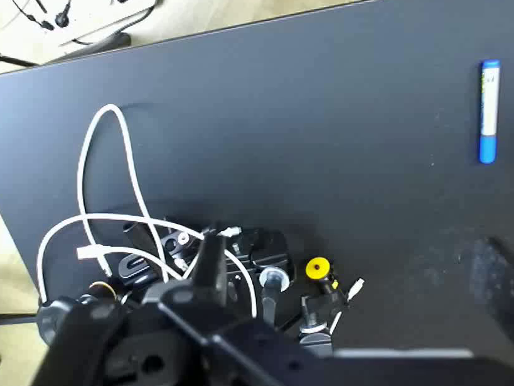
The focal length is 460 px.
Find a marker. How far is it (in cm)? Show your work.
Position in the image: (491, 65)
Edge pixels: (488, 163), (490, 60)
Span in the image = √((490 - 488)² + (163 - 60)²) = 103 px
True span ≈ 13.3 cm
Distance = focal length · true span / span in the image = 460 · 13.3 / 103 = 59.4 cm
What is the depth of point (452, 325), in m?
0.731
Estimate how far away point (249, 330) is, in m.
0.095
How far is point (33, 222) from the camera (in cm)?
65.5
